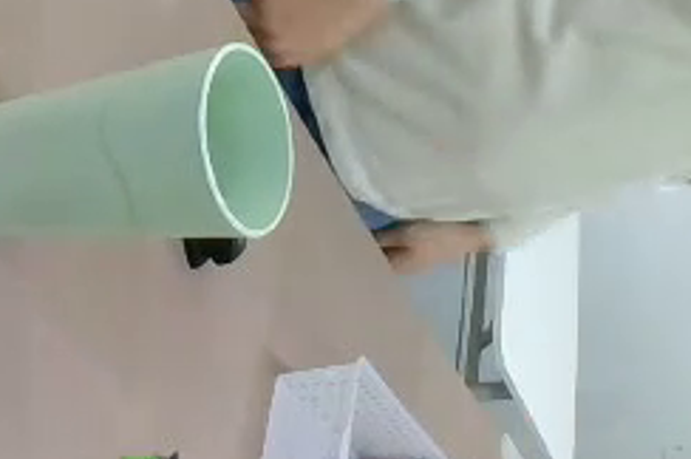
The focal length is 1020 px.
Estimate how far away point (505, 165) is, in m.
1.02
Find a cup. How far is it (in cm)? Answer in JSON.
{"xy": [120, 148], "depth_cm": 43.2}
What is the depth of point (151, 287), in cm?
65.2
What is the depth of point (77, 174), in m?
0.44
